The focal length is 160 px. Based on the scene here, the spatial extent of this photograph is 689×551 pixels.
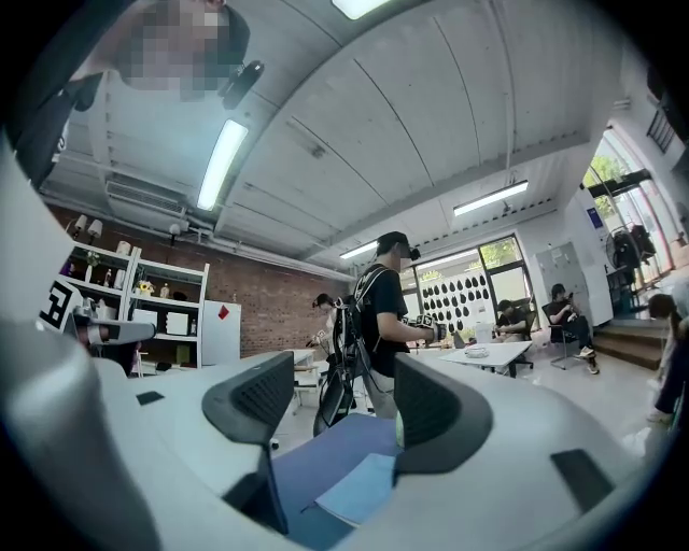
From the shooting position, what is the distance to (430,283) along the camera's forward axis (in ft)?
13.543

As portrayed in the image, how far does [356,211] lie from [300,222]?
1.054m

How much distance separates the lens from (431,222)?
3.108 metres

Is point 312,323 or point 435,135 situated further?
point 312,323

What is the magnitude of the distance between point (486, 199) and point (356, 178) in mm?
1931

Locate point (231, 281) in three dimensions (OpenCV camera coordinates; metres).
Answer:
(-2.158, 0.197, 2.817)

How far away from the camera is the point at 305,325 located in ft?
12.597

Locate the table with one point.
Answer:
(318, 452)

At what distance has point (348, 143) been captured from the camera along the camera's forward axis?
1552 mm

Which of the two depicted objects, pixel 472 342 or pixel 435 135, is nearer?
pixel 435 135

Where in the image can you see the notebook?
(361, 485)

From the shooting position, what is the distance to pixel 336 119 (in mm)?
1285

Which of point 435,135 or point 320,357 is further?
point 320,357

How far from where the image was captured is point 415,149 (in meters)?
1.593

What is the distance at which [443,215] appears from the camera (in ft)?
9.468

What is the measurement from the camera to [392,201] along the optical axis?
8.270 ft

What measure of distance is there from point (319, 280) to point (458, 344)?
13.161 feet

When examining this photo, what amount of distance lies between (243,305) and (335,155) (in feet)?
9.813

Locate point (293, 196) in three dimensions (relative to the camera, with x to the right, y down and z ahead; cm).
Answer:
(-74.3, -113.2, 227.2)
